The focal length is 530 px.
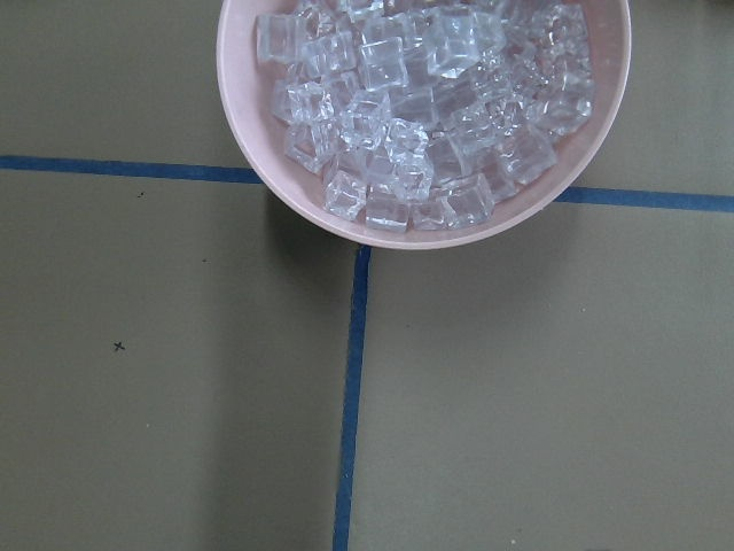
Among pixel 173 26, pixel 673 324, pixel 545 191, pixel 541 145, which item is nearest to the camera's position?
pixel 545 191

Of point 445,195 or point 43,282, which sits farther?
point 43,282

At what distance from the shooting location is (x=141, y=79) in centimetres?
37.6

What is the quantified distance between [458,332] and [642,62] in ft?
0.70

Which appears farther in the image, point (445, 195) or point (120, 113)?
point (120, 113)

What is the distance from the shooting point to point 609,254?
34.6 cm

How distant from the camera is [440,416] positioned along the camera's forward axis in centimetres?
35.4

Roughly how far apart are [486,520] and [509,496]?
22 mm

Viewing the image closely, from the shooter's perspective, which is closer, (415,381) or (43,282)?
(415,381)

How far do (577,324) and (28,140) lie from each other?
406 mm

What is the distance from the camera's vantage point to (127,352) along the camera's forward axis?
0.37 meters

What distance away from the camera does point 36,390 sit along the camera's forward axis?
38.0 centimetres

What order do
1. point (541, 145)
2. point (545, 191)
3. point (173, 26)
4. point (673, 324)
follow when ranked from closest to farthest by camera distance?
point (545, 191) → point (541, 145) → point (673, 324) → point (173, 26)

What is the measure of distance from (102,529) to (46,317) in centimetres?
15.6

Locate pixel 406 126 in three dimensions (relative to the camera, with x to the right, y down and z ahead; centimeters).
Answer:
(2.1, -8.1, 29.3)

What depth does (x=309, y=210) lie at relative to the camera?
0.27 metres

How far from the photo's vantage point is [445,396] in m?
0.35

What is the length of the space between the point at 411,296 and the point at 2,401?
11.97 inches

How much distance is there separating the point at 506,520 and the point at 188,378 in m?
0.23

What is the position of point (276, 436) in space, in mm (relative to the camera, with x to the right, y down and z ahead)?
(-63, 112, 363)

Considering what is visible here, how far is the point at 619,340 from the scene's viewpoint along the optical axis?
34.4cm

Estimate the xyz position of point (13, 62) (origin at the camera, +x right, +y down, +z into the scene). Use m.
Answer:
(-0.260, -0.154, 0.385)

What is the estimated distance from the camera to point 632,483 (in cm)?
34.2
